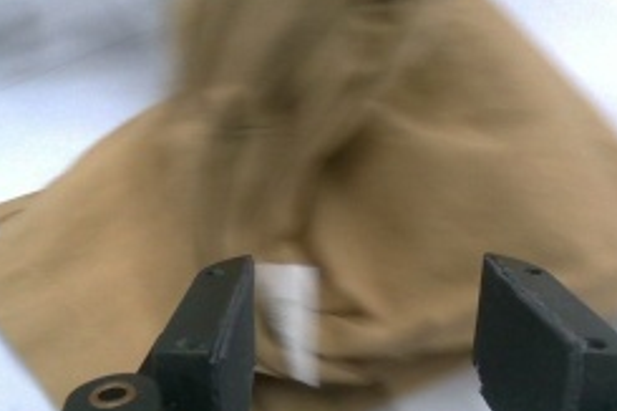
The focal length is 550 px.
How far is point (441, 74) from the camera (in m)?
0.170
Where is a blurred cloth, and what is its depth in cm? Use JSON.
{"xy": [439, 155], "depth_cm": 15.9}
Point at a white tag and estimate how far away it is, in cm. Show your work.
Position in the image: (288, 326)
Edge pixels: (287, 266), (287, 374)
Span in pixels = 374 - 266 = 108 px
Physical span ≈ 3.0 cm
Depth = focal length × physical span / span in pixels = 550 × 3.0 / 108 = 15.3 cm
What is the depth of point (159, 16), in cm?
28.2
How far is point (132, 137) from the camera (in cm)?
20.4
